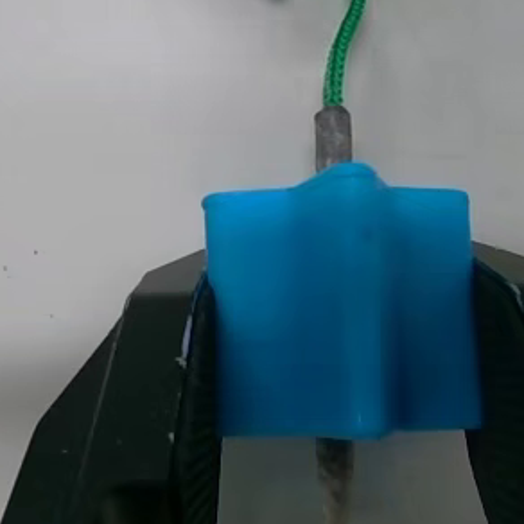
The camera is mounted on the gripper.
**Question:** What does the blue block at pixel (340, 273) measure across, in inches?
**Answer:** 1.2in

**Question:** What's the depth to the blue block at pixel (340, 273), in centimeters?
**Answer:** 7.7cm

